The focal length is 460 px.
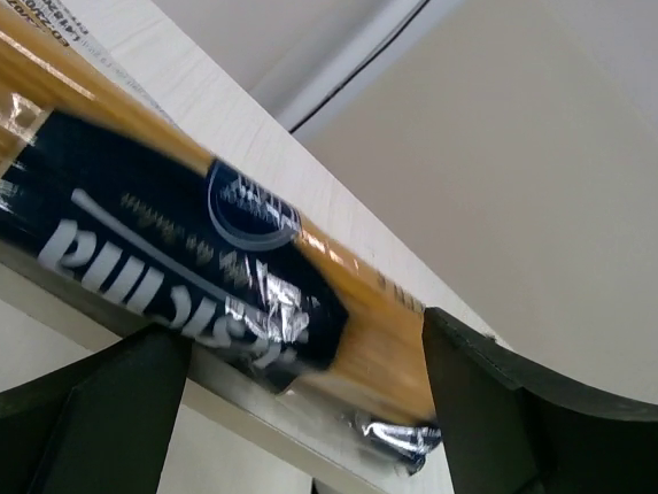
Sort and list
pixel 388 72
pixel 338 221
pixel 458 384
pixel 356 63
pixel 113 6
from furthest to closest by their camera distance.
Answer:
1. pixel 356 63
2. pixel 388 72
3. pixel 338 221
4. pixel 113 6
5. pixel 458 384

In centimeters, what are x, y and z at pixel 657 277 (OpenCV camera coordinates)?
(30.9, 2.9, 42.6)

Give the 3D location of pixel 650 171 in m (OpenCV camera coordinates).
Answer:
(0.312, -0.073, 0.442)

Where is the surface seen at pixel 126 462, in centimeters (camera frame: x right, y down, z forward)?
(-4.5, 4.8, 9.7)

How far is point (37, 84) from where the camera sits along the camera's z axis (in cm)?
9.9

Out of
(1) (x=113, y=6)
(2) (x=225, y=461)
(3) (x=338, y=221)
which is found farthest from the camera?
(2) (x=225, y=461)

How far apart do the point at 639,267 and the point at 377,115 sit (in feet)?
1.15

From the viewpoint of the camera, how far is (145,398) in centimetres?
10.8

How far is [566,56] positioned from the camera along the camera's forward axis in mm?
495

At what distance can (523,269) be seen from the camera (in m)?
0.49

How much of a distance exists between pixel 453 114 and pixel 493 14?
121 mm

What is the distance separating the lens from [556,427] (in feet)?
0.21

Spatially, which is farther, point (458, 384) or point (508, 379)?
point (458, 384)

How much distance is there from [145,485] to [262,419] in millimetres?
41

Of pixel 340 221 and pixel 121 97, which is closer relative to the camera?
pixel 121 97

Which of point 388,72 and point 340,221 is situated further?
point 388,72

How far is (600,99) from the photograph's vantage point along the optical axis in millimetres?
476

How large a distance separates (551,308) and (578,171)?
145 mm

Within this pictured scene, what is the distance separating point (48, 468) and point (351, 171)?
1.888 ft

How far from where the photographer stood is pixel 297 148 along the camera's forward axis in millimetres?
296

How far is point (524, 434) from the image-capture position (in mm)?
73

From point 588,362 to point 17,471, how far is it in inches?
19.57

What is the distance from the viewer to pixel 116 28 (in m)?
0.21
